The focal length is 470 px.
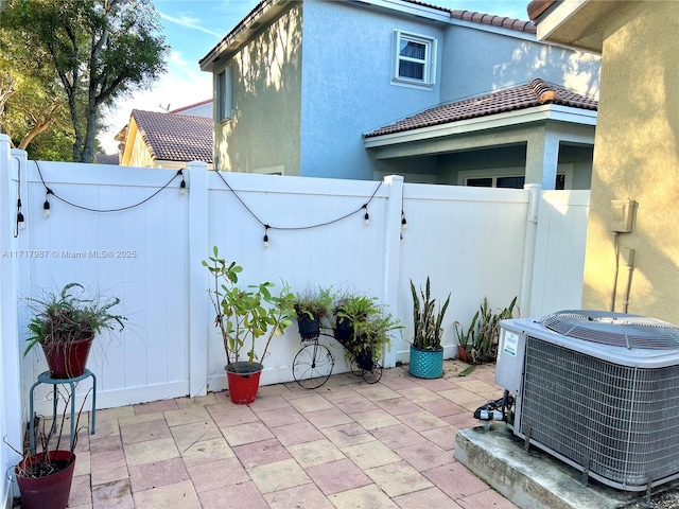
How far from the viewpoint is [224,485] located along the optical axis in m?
2.84

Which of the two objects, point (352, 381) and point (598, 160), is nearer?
point (598, 160)

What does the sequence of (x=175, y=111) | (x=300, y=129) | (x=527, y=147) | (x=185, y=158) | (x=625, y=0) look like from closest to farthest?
(x=625, y=0) < (x=527, y=147) < (x=300, y=129) < (x=185, y=158) < (x=175, y=111)

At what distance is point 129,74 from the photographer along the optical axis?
9891mm

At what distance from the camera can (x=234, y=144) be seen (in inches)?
487

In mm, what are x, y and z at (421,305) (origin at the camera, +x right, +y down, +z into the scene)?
(916, 573, 5234)

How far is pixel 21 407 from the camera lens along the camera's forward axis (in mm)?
3059

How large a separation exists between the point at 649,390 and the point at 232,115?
11.8 m

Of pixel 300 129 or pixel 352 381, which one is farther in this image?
pixel 300 129

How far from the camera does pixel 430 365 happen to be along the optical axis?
4797 mm

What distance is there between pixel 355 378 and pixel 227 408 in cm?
139

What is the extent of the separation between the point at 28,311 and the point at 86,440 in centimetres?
104

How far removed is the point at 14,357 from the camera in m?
2.71

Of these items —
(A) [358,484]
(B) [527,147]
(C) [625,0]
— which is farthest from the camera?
(B) [527,147]

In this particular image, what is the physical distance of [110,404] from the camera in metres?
3.88

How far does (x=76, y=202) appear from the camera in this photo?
3609mm

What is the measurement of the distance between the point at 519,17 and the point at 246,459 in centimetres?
973

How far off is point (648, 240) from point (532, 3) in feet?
7.03

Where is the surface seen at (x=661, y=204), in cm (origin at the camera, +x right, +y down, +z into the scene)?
(220, -34, 321)

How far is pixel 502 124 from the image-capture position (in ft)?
22.0

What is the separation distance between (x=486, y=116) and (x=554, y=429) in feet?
17.2

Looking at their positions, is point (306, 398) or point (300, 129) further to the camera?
point (300, 129)

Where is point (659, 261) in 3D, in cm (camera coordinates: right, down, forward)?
(220, 5, 324)
